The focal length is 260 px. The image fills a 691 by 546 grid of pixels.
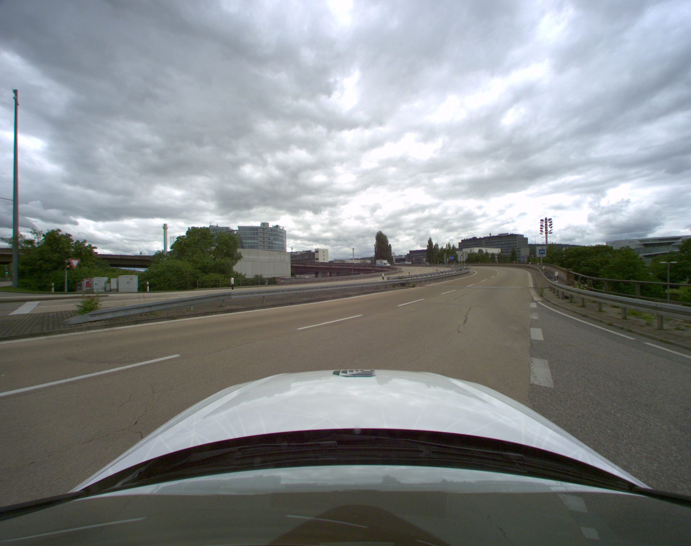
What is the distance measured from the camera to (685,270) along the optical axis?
172 ft

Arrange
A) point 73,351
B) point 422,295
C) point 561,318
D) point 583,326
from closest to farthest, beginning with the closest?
point 73,351 < point 583,326 < point 561,318 < point 422,295

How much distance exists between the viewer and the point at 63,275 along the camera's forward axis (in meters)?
27.7

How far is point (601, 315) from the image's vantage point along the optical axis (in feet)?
26.8

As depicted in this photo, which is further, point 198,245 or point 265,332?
point 198,245

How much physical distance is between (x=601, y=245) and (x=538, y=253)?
45.6 metres

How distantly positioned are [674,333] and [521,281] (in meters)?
19.2

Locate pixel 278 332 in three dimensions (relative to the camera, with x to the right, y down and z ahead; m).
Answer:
(-1.86, 1.54, 6.68)

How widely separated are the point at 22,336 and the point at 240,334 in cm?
511

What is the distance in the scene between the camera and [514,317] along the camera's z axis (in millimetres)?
8420

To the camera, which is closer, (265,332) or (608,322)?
(265,332)

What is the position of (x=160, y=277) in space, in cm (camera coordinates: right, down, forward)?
(-2140, 71, 2920)

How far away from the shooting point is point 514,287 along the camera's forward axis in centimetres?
1954

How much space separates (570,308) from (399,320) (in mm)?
7023

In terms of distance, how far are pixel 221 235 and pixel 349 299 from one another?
56601mm

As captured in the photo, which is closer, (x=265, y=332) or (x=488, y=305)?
(x=265, y=332)

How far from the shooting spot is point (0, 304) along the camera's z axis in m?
13.3

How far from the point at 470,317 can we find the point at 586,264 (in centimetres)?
7032

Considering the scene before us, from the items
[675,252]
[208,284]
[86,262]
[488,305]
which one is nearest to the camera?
[488,305]

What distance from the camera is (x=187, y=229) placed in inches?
2282

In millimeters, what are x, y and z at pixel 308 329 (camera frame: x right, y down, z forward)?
(-1135, 1556, 6988)

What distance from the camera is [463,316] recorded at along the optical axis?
8.90 m

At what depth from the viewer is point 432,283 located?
84.6 feet
